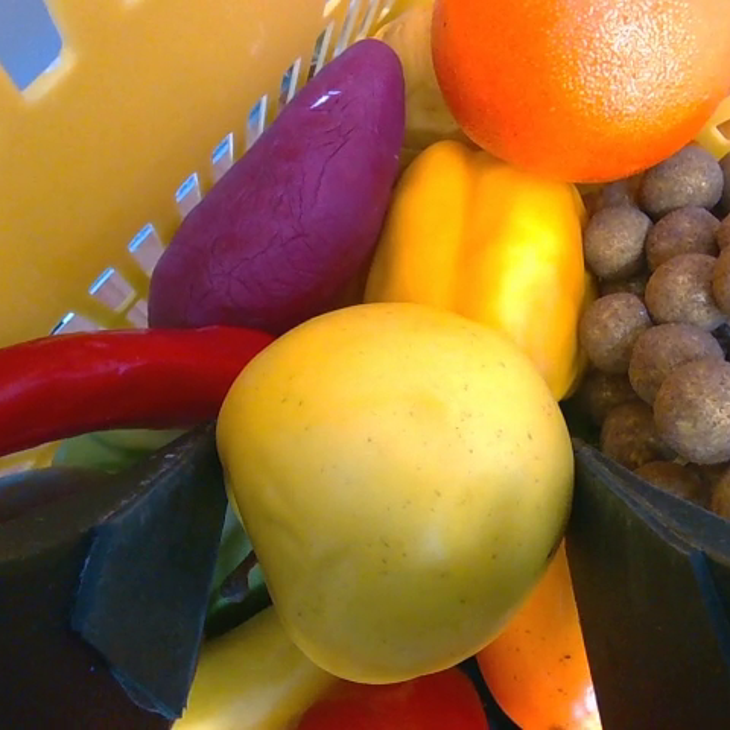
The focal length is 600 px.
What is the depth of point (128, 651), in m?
0.091
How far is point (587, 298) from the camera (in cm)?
16.9
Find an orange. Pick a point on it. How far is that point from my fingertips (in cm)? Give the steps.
Where the fingertips would meet: at (395, 444), depth ≈ 14.9 cm
Orange: at (577, 90), depth ≈ 13.1 cm
Forward = object depth - fingertip depth = 13.1 - 14.9 = -1.8 cm
Right of the fingertips ≈ 4.0 cm
Down from the fingertips ≈ -8.1 cm
Total distance = √(forward² + right² + down²) = √((-1.8)² + 4.0² + (-8.1)²) = 9.2 cm
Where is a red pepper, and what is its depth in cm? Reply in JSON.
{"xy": [22, 396], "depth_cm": 10.8}
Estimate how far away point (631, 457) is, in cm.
14.9
